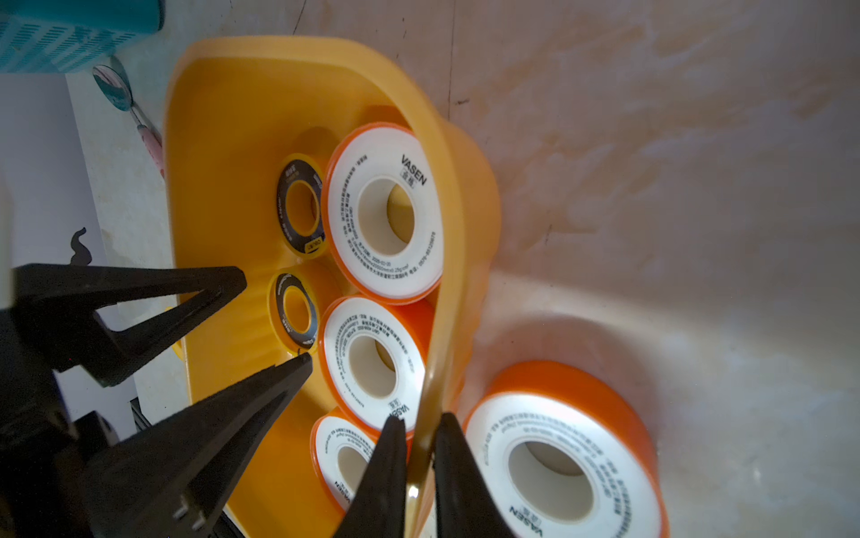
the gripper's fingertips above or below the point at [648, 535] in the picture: Above.
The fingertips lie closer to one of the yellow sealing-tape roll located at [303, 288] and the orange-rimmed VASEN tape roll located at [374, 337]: the orange-rimmed VASEN tape roll.
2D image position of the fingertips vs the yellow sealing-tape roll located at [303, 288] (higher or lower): Lower.
